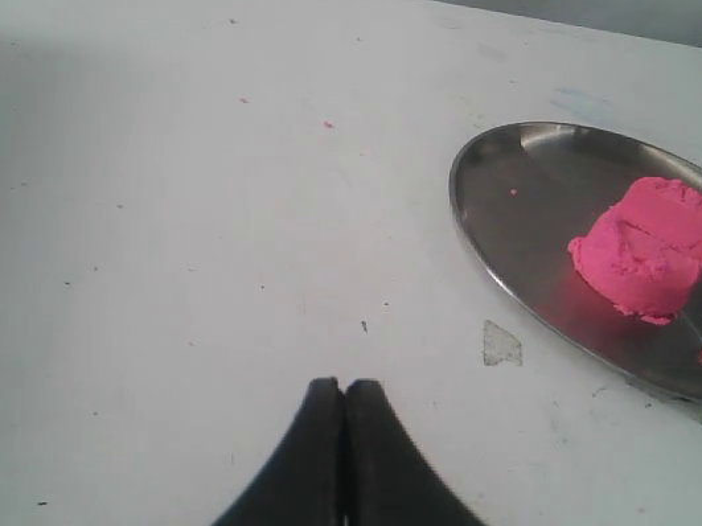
Which sits in front relative to the camera, the spot at pixel (278, 369) or the spot at pixel (443, 24)?
A) the spot at pixel (443, 24) B) the spot at pixel (278, 369)
B
Tell me the distance from the viewpoint to the spot at pixel (419, 206).
A) 9.9 cm B) 16.0 cm C) 25.9 cm D) 41.8 cm
D
Estimate how far from the lens the spot at pixel (94, 436) is.
A) 6.0 cm B) 53.9 cm C) 26.0 cm D) 12.5 cm
C
Which is the more distant of the spot at pixel (352, 40) and the spot at pixel (614, 37)?
A) the spot at pixel (614, 37) B) the spot at pixel (352, 40)
A
